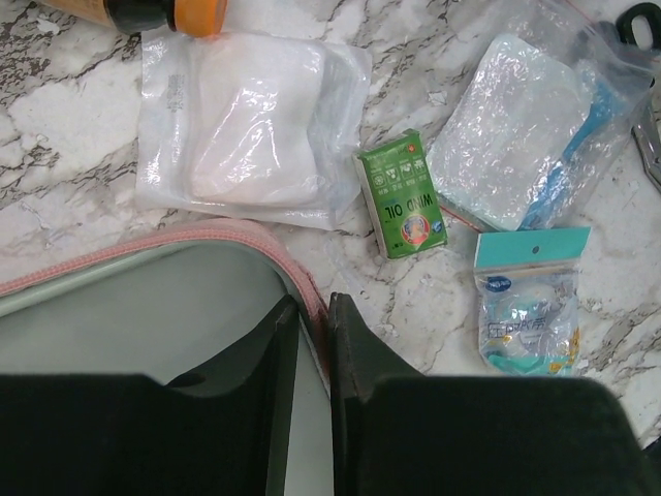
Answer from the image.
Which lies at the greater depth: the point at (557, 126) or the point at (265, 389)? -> point at (557, 126)
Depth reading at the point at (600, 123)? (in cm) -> 22
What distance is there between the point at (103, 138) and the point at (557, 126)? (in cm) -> 23
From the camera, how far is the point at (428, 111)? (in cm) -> 22
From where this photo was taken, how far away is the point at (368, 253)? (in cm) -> 22
